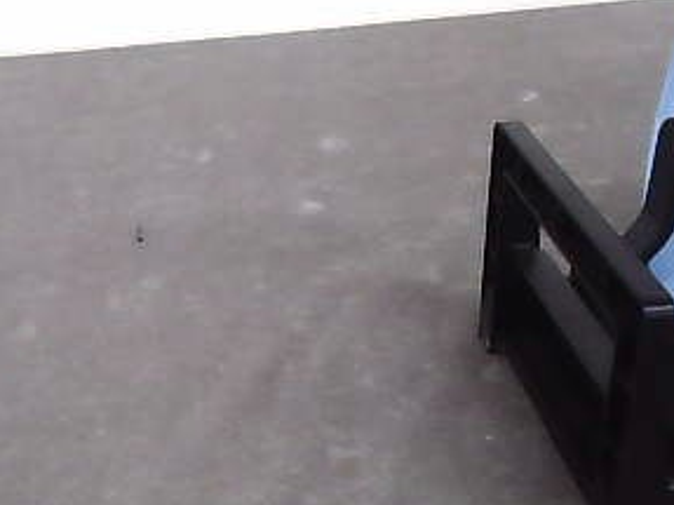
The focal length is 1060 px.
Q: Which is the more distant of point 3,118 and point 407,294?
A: point 3,118
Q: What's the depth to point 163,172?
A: roughly 53.2 cm
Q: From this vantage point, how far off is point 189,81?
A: roughly 65.4 cm
